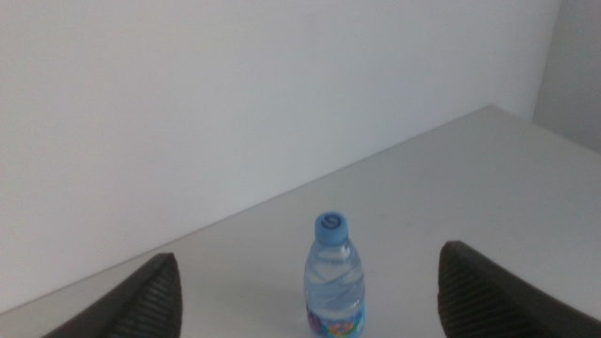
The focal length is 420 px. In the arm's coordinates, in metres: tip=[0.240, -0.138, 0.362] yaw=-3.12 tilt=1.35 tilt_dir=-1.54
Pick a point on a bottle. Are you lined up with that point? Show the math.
Bottle: at (333, 276)
Going straight down, the gripper lands: below the image
Gap right in the image ≈ 0.013 m
Gap up in the image ≈ 0.207 m
Image right, in the arm's axes = (cos(yaw), sin(yaw)) = (cos(-3.12), sin(-3.12)) = (-1.000, -0.022)
Image up, in the arm's axes = (-sin(yaw), cos(yaw)) = (0.022, -1.000)
Move = gap right × image right + gap up × image up = 0.013 × (-1.000, -0.022) + 0.207 × (0.022, -1.000) = (-0.008, -0.207) m
New position = tip + move = (0.240, -0.138) + (-0.008, -0.207) = (0.232, -0.345) m
Length of the move = √((-0.008)² + (-0.207)²) = 0.207 m
Lined up (within 0.02 m)? 0.207 ≥ 0.02, so no
